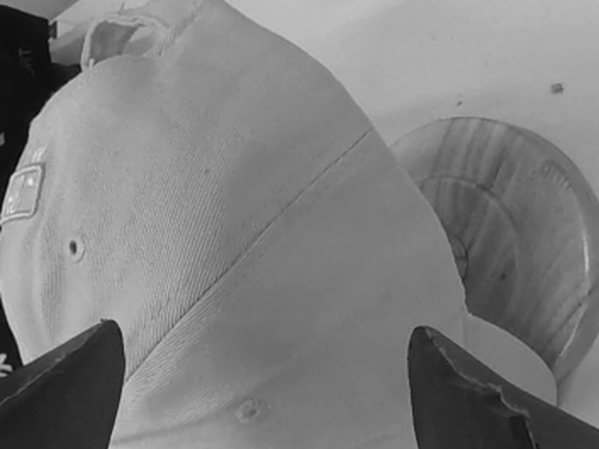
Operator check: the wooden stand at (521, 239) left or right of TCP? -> right
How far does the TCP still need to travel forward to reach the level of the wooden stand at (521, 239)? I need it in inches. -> 4.9 in
